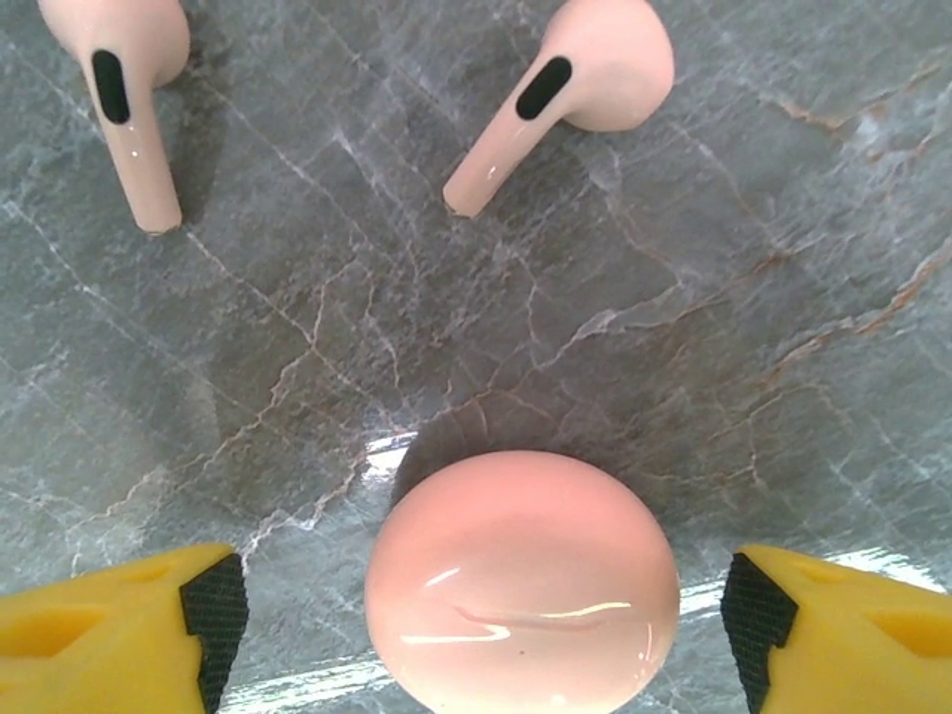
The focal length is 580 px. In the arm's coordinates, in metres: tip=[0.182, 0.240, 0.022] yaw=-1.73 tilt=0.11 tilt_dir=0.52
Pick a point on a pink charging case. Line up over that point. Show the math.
Pink charging case: at (521, 585)
Going straight down, the gripper lands at: (484, 570)
Error right in the picture ≈ 0.005 m
Error up in the picture ≈ 0.006 m (measured parallel to the ground, though from here the point appears below the landing spot)
Picture right, in the arm's axes = (cos(yaw), sin(yaw)) = (cos(-1.73), sin(-1.73)) = (-0.159, -0.987)
Picture up, in the arm's axes = (-sin(yaw), cos(yaw)) = (0.987, -0.159)
Move = error right * picture right + error up * picture up = 0.005 * (-0.159, -0.987) + 0.006 * (0.987, -0.159) = (0.005, -0.006) m
Target = tip + move = (0.182, 0.240) + (0.005, -0.006) = (0.187, 0.234) m
Length of the move = sqrt(0.005^2 + (-0.006)^2) = 0.008 m
Lined up before moving (within 0.02 m)? 0.008 < 0.02, so yes
